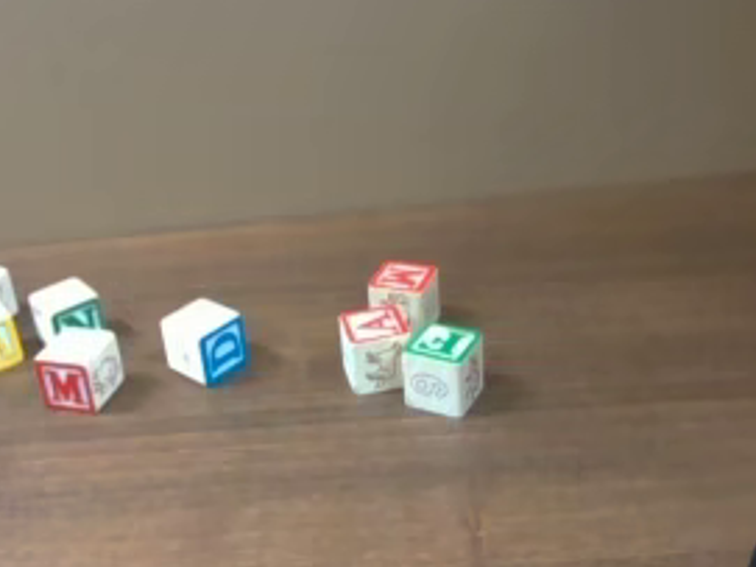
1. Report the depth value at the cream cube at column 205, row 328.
45.7 centimeters from the camera.
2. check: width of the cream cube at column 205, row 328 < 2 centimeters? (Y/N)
N
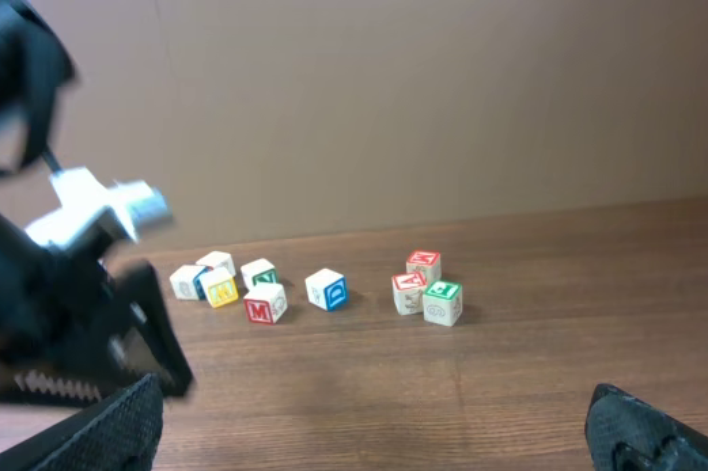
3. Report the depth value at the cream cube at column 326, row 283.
45.7 centimeters from the camera.
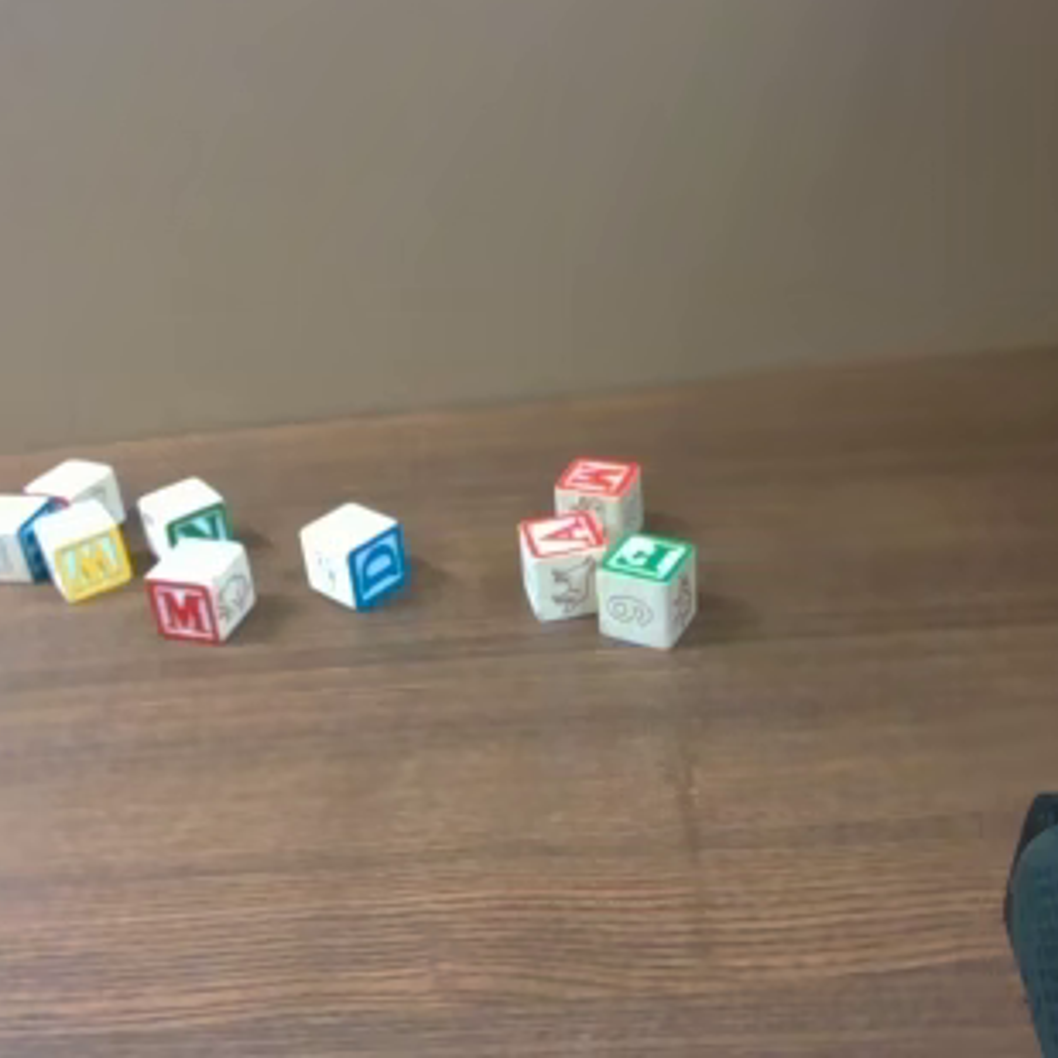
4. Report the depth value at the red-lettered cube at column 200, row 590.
44.2 centimeters from the camera.
